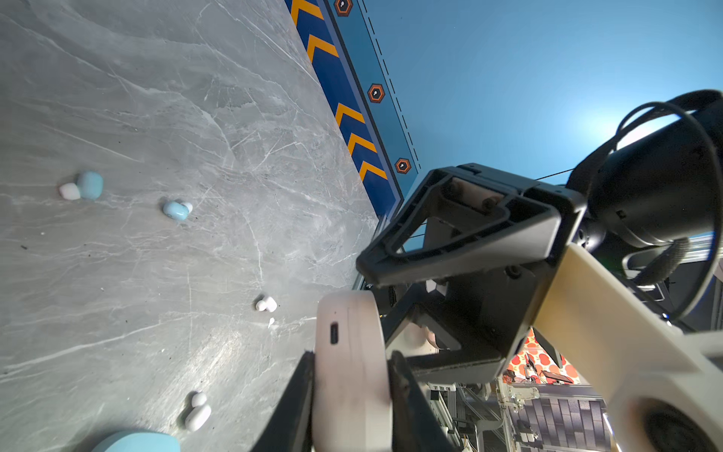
Q1. What's the 3D distance the white charging case located at column 348, row 344 to point column 554, row 93 (centimetres)?
A1. 73 cm.

Q2. Relative to the camera, is point column 156, row 244 nearer than the white charging case located at column 348, row 344? (yes/no)
A2. No.

Q3. Quick one: depth of point column 554, row 93 (centimetres)?
A3. 57 cm.

Q4. the depth at point column 177, row 160 (centimetres)?
A4. 28 cm.

Q5. Tell me: point column 452, row 33 or point column 269, row 132, which is nearer the camera?
A5. Point column 269, row 132.

